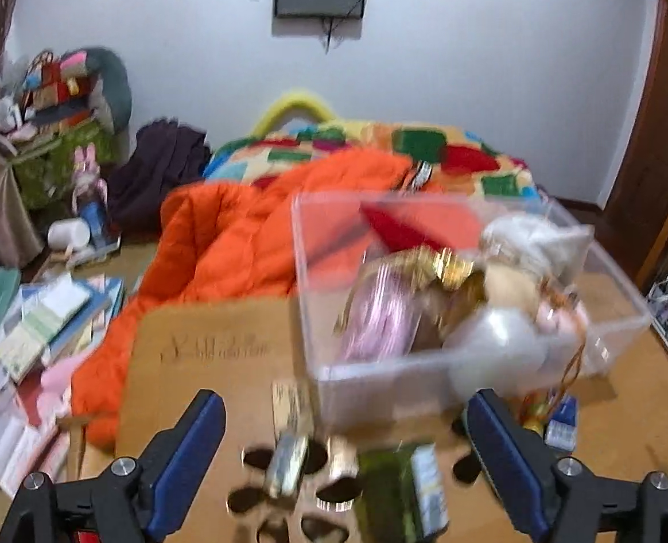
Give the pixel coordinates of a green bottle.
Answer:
(405, 509)

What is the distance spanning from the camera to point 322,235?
0.294 m

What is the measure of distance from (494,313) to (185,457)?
7.23 inches

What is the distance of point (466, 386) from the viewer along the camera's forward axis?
192 millimetres

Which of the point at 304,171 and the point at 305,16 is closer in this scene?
the point at 304,171

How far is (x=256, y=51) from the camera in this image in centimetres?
142.1

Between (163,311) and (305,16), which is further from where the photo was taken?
(305,16)

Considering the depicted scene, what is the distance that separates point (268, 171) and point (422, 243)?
636 millimetres

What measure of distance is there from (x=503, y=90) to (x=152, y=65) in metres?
1.827

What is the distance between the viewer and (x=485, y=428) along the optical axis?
86mm

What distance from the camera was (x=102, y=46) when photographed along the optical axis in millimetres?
1216

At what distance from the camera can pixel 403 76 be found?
1.562m

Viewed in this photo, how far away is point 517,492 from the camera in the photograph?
6.2 centimetres

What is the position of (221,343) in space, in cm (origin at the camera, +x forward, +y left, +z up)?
(25.2, 8.5, -5.3)

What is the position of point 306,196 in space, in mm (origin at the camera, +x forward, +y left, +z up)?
(272, 22, 59)

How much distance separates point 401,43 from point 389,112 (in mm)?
380

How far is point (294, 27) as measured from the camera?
1368 millimetres

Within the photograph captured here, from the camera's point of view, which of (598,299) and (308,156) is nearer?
(598,299)

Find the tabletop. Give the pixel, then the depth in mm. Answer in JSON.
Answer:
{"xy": [210, 354], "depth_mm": 243}
